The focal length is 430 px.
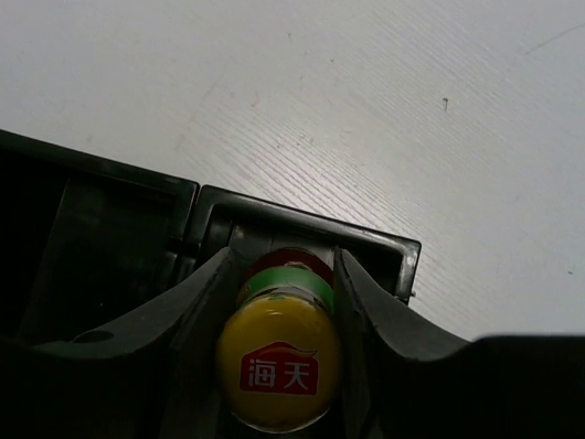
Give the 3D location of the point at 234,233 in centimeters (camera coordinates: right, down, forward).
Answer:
(-3.1, 0.7, 23.7)

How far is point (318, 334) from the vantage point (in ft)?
0.335

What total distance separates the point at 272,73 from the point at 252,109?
0.101 ft

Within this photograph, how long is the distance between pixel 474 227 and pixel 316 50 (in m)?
0.172

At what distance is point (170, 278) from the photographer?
22.3 cm

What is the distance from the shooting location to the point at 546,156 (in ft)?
1.013

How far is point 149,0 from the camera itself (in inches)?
12.49

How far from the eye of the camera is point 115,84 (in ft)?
1.023

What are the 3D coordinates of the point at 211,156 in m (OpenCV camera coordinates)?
(-0.057, -0.045, 0.308)

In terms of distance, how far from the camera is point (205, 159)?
30.7 cm

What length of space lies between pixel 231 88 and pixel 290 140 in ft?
0.189

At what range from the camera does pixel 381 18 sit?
1.039ft

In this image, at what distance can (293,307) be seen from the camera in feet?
0.340

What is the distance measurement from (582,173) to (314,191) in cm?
19.8

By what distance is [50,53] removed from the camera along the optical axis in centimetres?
31.4

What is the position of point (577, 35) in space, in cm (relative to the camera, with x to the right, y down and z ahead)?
(21.7, -14.0, 31.6)

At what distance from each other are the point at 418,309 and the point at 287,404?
0.219 m

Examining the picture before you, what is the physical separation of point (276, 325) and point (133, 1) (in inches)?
12.08
